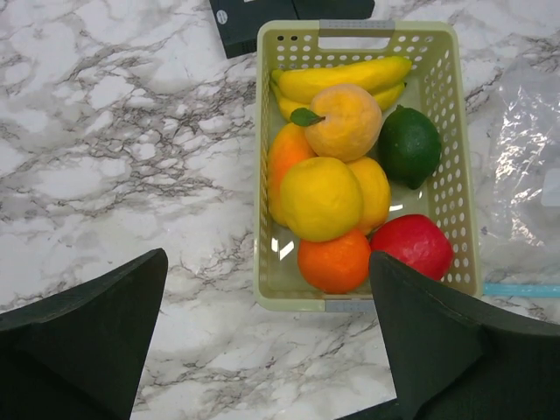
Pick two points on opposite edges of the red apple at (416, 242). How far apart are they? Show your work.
Real span ≈ 7.2 cm
Edges: (383, 226), (452, 259)
Apparent span = sqrt((452 - 383)^2 + (259 - 226)^2) = 76 px
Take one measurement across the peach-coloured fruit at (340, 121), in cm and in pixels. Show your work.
Real span ≈ 6.0 cm
Edges: (319, 116), (379, 130)
Apparent span = sqrt((379 - 319)^2 + (130 - 116)^2) = 62 px
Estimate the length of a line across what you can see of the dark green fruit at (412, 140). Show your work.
Real span ≈ 7.6 cm
Edges: (394, 180), (425, 114)
Apparent span = sqrt((425 - 394)^2 + (180 - 114)^2) = 73 px
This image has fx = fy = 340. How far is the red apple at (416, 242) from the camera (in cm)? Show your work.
Distance = focal length * real span / apparent span = 340 * 7.2 / 76 = 32.2 cm
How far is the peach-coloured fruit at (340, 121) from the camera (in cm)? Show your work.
Distance = focal length * real span / apparent span = 340 * 6.0 / 62 = 32.9 cm
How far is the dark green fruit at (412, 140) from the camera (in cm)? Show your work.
Distance = focal length * real span / apparent span = 340 * 7.6 / 73 = 35.4 cm
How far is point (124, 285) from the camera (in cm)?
10.9
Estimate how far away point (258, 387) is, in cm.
37.2
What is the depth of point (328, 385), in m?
0.372
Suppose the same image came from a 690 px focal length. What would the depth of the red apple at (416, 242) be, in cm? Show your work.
Distance = focal length * real span / apparent span = 690 * 7.2 / 76 = 65.4 cm
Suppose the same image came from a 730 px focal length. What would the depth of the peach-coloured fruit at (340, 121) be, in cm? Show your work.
Distance = focal length * real span / apparent span = 730 * 6.0 / 62 = 70.6 cm
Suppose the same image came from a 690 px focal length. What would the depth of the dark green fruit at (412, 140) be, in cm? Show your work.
Distance = focal length * real span / apparent span = 690 * 7.6 / 73 = 71.8 cm
